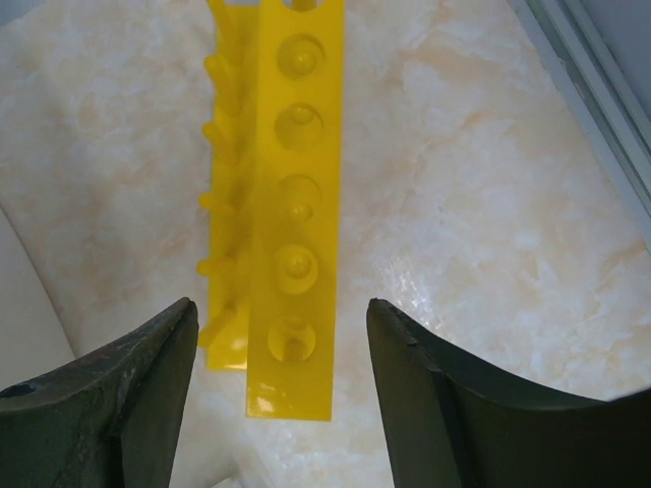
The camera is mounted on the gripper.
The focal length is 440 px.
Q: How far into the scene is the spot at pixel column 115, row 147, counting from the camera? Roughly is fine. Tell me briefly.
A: About 282 mm from the camera.
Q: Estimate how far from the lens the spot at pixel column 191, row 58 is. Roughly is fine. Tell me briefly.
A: About 286 mm from the camera.
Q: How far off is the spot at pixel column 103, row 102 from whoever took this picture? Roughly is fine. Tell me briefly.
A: Close to 282 mm.
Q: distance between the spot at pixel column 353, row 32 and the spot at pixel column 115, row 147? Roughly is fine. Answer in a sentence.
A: That's roughly 175 mm.
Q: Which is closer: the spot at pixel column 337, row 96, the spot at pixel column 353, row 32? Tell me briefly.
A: The spot at pixel column 337, row 96.
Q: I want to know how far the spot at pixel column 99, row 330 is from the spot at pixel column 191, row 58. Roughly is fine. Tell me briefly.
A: Roughly 190 mm in a straight line.
